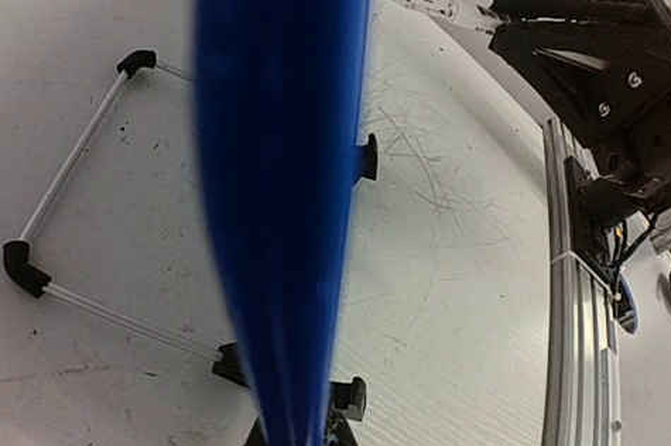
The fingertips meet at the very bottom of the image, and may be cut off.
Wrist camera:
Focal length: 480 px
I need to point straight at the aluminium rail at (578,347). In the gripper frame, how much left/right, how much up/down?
23.9 cm to the right; 19.7 cm down
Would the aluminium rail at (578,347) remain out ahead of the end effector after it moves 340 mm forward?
No
